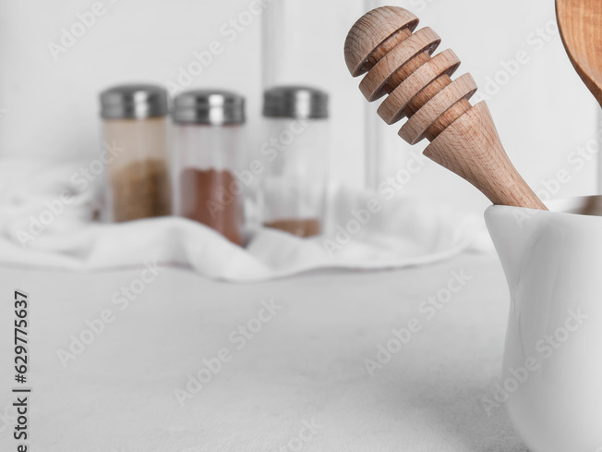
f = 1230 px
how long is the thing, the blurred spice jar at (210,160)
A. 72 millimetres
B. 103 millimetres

B. 103 millimetres

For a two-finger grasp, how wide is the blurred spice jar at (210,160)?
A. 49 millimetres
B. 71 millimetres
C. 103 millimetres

A. 49 millimetres

